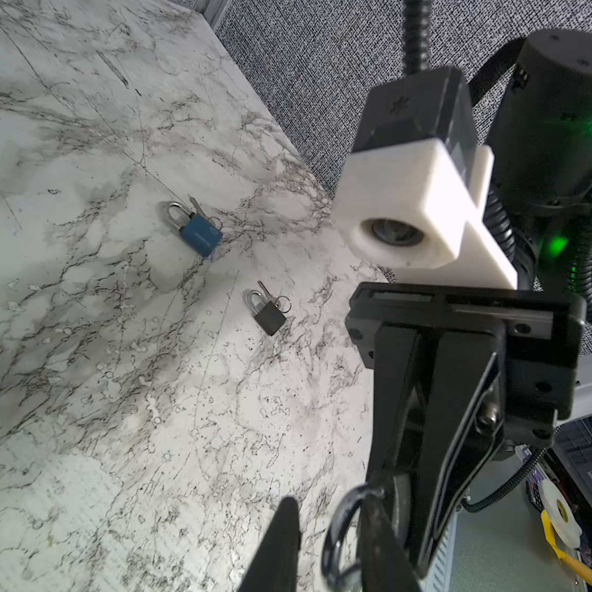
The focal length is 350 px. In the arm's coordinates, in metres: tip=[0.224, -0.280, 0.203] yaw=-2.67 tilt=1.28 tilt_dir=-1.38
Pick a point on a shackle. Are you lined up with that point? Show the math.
Shackle: at (332, 540)
Spot straight below the gripper: (325, 518)
Error right in the image ≈ -0.010 m (measured parallel to the ground, though from here the point appears right of the landing spot)
Error up in the image ≈ -0.008 m
Image right, in the arm's axes = (cos(yaw), sin(yaw)) = (cos(-2.67), sin(-2.67)) = (-0.891, -0.454)
Image up, in the arm's axes = (-sin(yaw), cos(yaw)) = (0.454, -0.891)
Move = error right × image right + error up × image up = -0.010 × (-0.891, -0.454) + (-0.008) × (0.454, -0.891) = (0.005, 0.012) m
Target = tip + move = (0.224, -0.280) + (0.005, 0.012) = (0.229, -0.268) m
Distance to move = √(0.005² + 0.012²) = 0.013 m
Lined up (within 0.02 m)? 0.013 < 0.02, so yes
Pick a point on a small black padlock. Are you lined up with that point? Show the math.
Small black padlock: at (269, 316)
Spot straight below the gripper: (325, 518)
Error right in the image ≈ 0.089 m (measured parallel to the ground, though from here the point appears left of the landing spot)
Error up in the image ≈ 0.234 m
Image right, in the arm's axes = (cos(yaw), sin(yaw)) = (cos(-2.67), sin(-2.67)) = (-0.891, -0.454)
Image up, in the arm's axes = (-sin(yaw), cos(yaw)) = (0.454, -0.891)
Move = error right × image right + error up × image up = 0.089 × (-0.891, -0.454) + 0.234 × (0.454, -0.891) = (0.027, -0.249) m
Target = tip + move = (0.224, -0.280) + (0.027, -0.249) = (0.251, -0.529) m
Distance to move = √(0.027² + (-0.249)²) = 0.250 m
Lined up (within 0.02 m)? 0.250 ≥ 0.02, so no
